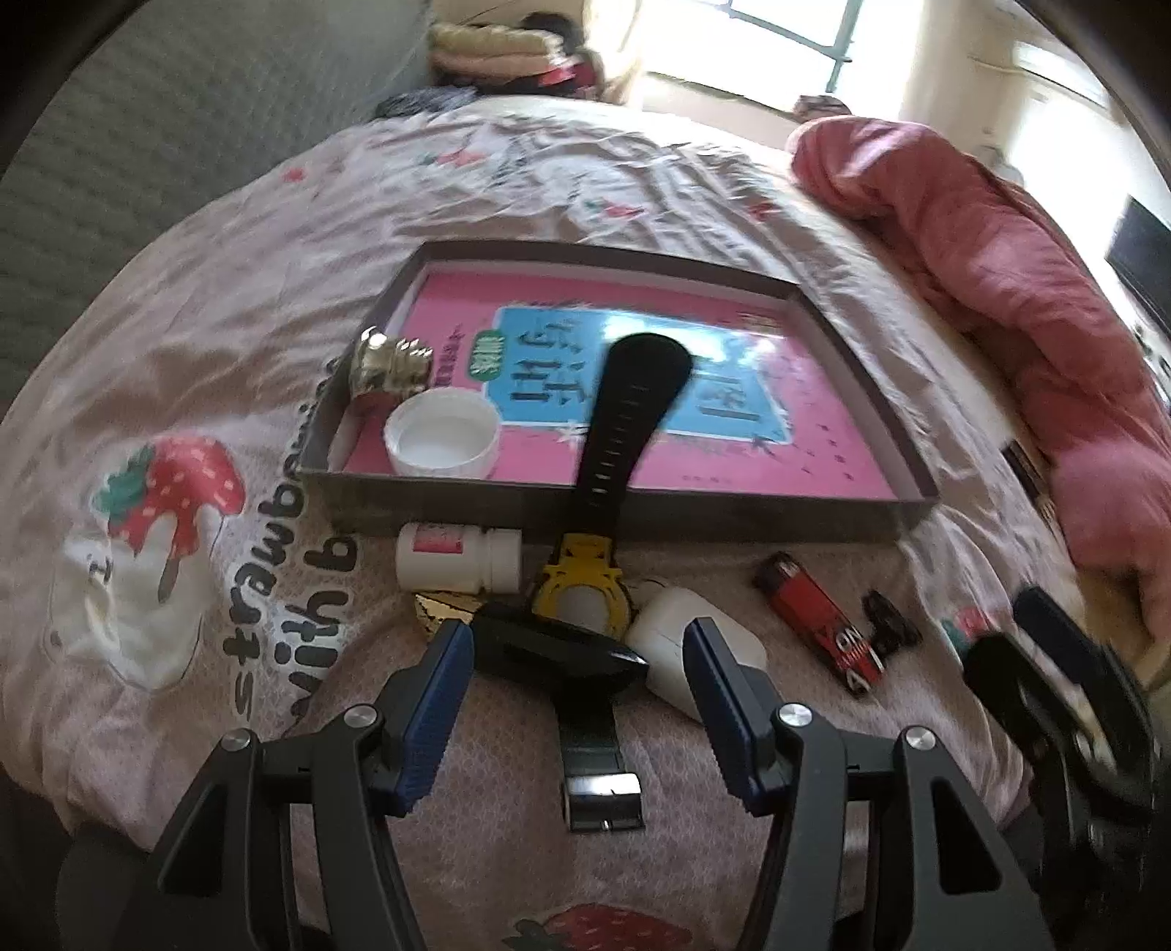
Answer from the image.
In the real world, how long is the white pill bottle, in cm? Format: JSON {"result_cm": 4.7}
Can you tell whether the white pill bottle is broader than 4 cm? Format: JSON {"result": false}
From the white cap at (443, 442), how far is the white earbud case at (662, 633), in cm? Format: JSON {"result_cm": 11.6}
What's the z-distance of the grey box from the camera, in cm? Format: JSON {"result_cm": 17.6}
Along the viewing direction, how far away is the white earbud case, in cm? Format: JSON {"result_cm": 15.8}
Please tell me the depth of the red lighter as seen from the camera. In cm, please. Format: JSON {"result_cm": 17.5}
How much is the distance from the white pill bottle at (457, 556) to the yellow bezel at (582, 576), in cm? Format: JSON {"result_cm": 4.7}
